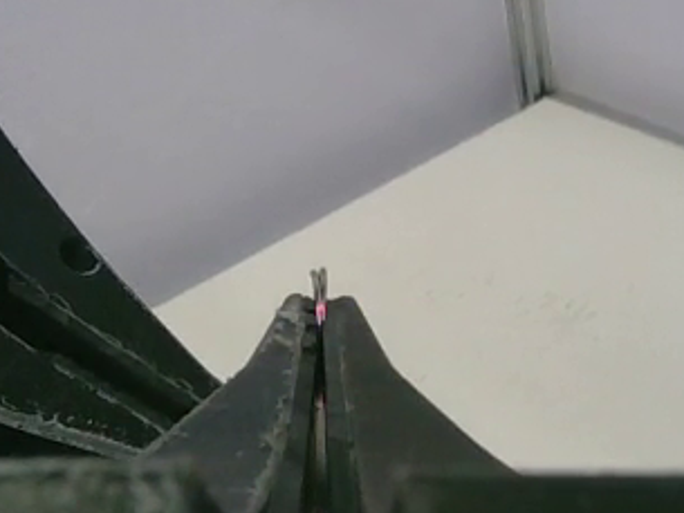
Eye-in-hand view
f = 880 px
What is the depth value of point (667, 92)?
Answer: roughly 32.4 inches
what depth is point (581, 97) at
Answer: roughly 36.5 inches
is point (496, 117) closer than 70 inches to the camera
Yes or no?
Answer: yes
